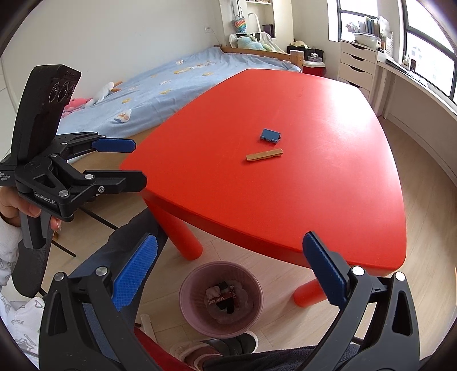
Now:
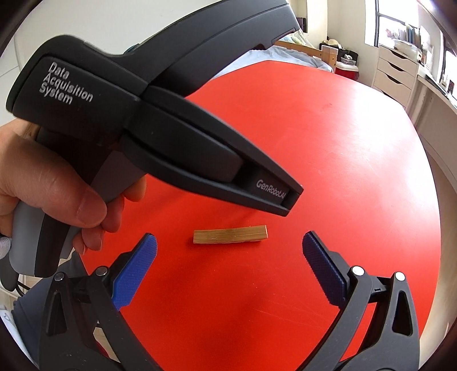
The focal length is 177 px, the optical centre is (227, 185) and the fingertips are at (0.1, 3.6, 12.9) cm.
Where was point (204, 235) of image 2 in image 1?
[252, 156]
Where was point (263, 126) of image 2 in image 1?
[262, 111]
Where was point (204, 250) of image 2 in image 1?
[254, 163]
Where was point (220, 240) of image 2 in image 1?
[260, 157]
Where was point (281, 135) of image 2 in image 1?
[274, 114]
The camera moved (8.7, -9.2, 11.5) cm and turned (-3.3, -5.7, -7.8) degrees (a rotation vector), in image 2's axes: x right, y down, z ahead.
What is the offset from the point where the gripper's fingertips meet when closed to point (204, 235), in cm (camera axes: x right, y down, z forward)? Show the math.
Same point in image 1: (252, 156)
Lens distortion: small
Without the rotation = (252, 156) rotated by (3.3, 5.7, 7.8) degrees = (275, 150)
Disparity in y = 150 − 235 = -85 px
Pixels from centre = 150 − 185 = -35 px
Depth = (focal length × move down − pixels from centre × move ahead) / disparity = (177 × (-9.2) − (-35) × 11.5) / (-85) = (-1628.4 − (-402.5)) / (-85) = -1225.9 / (-85) = 14.4 cm
Right of the camera ≈ -2.0 cm
Down from the camera ≈ 4.3 cm
Offset = (right, down, depth) − fingertips = (-2.0, 4.3, 14.4) − (0.1, 3.6, 12.9) = (-2.1, 0.7, 1.5) cm
Between the fingers? maybe
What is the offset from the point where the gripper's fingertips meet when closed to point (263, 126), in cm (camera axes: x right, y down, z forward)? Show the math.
Same point in image 1: (262, 111)
Lens distortion: too large to triangulate
Depth ≈ 23.3 cm
Right of the camera ≈ 5.0 cm
Down from the camera ≈ -8.2 cm
Offset = (right, down, depth) − fingertips = (5.0, -8.2, 23.3) − (0.1, 3.6, 12.9) = (4.9, -11.8, 10.4) cm
Between the fingers? no
